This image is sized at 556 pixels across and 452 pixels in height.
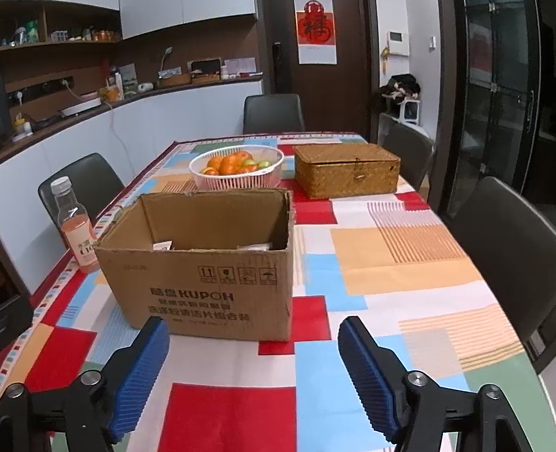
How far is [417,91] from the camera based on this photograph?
6.345 feet

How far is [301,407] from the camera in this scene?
0.904ft

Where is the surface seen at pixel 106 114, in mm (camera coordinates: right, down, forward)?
(-1000, -680, 1401)

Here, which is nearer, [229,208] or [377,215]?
[229,208]

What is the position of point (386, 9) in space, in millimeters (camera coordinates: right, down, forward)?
(944, -1811, 1784)

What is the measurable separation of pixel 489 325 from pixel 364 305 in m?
0.215

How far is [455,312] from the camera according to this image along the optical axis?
37.5 centimetres

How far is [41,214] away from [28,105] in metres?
0.837

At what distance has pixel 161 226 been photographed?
43.5 cm

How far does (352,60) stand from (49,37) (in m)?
2.366

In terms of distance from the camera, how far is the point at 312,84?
233.3cm

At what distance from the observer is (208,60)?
199.6 cm

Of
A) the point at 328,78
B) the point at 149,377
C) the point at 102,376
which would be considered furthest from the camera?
the point at 328,78

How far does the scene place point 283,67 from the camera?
7.359ft

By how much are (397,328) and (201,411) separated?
0.915ft

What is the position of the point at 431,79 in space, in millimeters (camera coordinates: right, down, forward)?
(1150, -1080, 1707)

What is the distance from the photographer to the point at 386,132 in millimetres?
2246

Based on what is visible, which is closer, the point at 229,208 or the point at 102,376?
the point at 102,376

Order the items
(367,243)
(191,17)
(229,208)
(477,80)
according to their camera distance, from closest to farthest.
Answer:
(229,208), (367,243), (477,80), (191,17)

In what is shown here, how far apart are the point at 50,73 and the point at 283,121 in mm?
1624

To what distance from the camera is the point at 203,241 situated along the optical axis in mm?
446

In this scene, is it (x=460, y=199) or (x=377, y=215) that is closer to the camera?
(x=377, y=215)

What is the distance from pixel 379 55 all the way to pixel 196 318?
2482 mm
